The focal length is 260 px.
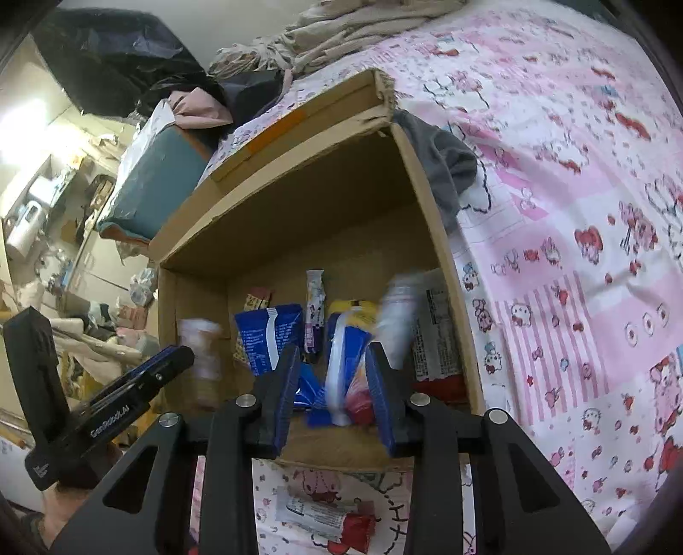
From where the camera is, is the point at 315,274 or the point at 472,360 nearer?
the point at 472,360

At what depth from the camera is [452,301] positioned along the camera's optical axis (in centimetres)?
10.5

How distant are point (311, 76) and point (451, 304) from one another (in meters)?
0.846

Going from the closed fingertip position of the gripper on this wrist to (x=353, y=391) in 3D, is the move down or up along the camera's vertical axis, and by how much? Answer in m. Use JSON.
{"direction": "down", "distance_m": 0.037}

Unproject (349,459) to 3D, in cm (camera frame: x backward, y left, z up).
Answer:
(-12.5, -1.1, -9.9)

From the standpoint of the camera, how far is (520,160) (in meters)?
0.187

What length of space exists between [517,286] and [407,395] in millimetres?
161

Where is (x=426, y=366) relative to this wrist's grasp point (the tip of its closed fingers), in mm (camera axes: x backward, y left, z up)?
(-52, -71, -25)

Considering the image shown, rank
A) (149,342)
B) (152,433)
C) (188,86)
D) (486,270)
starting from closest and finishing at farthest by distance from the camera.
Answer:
(152,433) < (486,270) < (188,86) < (149,342)

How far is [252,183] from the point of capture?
7.71 inches

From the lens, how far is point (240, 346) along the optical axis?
295mm

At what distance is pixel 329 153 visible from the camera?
148 mm

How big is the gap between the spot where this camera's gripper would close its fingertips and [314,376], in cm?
12.2

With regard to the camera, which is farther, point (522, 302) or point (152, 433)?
point (522, 302)

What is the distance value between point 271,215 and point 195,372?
7.70 inches

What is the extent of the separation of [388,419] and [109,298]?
8.840 feet

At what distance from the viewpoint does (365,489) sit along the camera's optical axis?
18.0cm

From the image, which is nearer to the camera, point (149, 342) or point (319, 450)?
point (319, 450)

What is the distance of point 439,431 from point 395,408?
1.7 cm

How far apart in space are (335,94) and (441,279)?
247 mm

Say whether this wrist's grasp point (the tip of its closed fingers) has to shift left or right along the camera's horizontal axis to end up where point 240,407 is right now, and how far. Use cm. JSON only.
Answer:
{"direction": "left", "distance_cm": 3.0}

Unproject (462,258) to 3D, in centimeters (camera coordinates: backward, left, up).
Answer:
(-21.1, -11.6, 2.3)

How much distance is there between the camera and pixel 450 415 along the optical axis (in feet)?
0.218

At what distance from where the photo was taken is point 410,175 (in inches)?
4.68

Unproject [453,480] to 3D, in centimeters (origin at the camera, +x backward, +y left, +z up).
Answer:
(-4.4, -2.9, -4.5)

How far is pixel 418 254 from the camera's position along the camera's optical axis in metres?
0.211

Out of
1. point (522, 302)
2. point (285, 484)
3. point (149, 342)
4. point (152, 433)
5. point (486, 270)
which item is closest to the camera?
point (152, 433)
